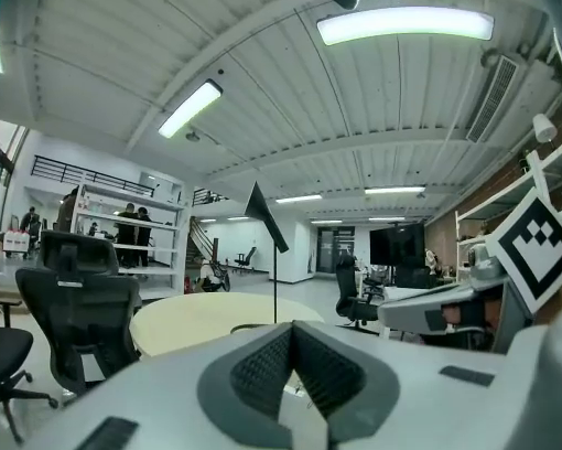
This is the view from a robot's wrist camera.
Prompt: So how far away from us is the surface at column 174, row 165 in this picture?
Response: 3388 millimetres

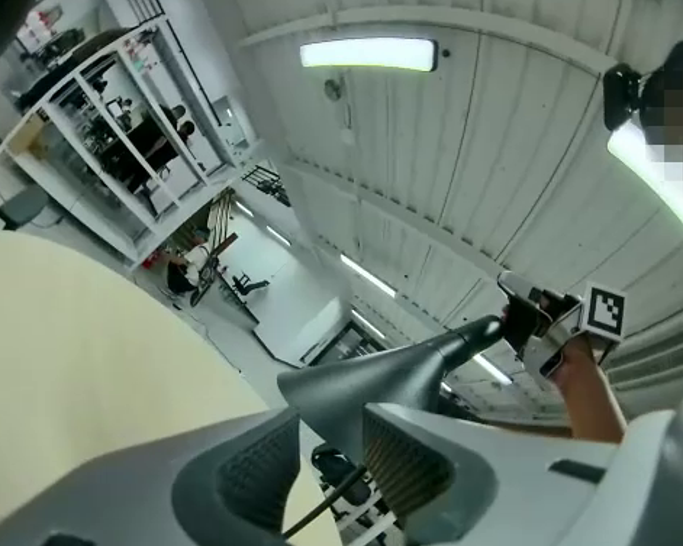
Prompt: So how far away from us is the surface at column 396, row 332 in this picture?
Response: 5279 millimetres

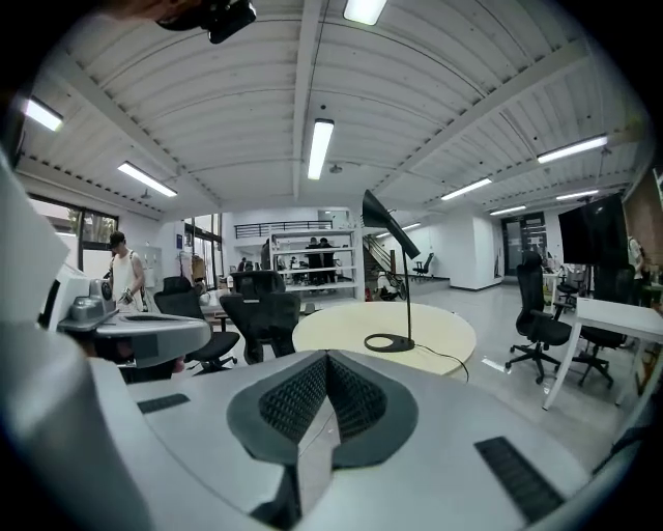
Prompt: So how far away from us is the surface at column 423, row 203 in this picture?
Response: 4379 millimetres

